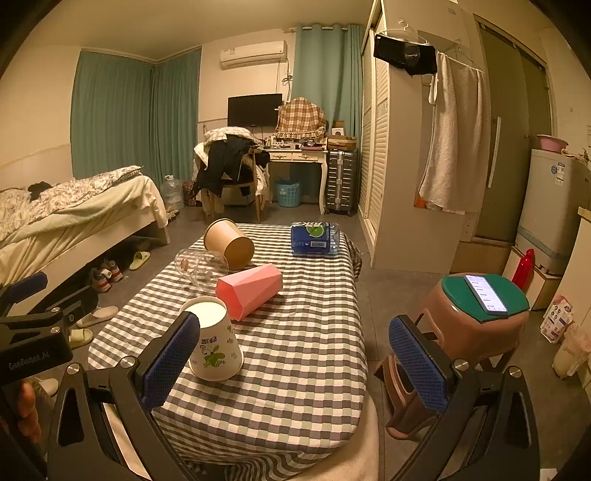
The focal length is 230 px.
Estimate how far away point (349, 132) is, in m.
2.445
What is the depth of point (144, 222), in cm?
142.2
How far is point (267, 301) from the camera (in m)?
0.365
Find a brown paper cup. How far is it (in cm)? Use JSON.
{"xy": [229, 242], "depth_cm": 42.1}
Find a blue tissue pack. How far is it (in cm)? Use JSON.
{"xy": [314, 238], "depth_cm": 50.1}
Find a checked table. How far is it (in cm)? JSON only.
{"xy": [314, 333], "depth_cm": 29.7}
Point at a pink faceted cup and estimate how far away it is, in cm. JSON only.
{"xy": [251, 291], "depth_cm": 31.8}
